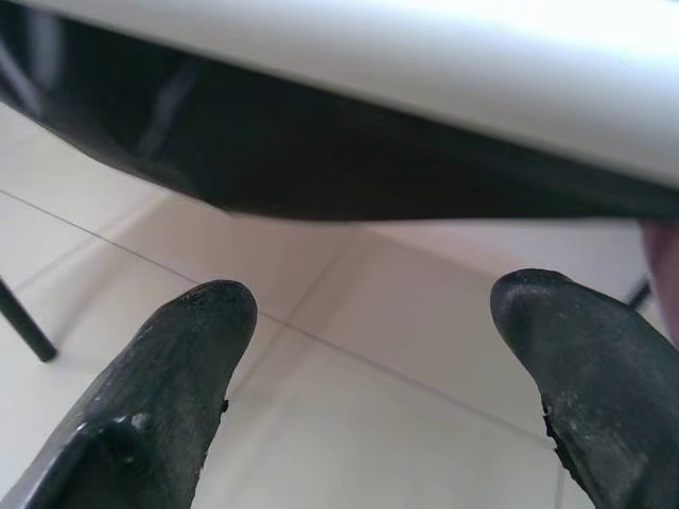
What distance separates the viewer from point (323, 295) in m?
0.853

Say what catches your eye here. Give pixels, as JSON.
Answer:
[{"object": "leg", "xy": [23, 322]}]

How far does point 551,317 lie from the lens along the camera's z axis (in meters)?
0.079

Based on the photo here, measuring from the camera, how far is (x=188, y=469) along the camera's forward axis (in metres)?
0.067

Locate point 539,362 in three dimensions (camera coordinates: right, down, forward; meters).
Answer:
(0.038, 0.022, 0.081)

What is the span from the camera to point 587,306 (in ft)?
0.249

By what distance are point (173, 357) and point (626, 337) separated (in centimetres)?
7.2

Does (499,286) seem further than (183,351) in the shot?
Yes

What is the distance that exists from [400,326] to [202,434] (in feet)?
2.592

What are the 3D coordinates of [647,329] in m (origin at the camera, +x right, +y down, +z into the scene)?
(0.049, 0.013, 0.068)

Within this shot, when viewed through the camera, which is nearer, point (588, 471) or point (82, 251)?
point (588, 471)

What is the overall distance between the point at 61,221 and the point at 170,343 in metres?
0.973

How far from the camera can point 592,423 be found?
67mm

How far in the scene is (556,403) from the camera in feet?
0.243

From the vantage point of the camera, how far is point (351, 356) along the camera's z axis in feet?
2.684

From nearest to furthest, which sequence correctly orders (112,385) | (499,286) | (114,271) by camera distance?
(112,385), (499,286), (114,271)

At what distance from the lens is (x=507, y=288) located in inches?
3.67

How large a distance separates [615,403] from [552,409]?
0.49 inches
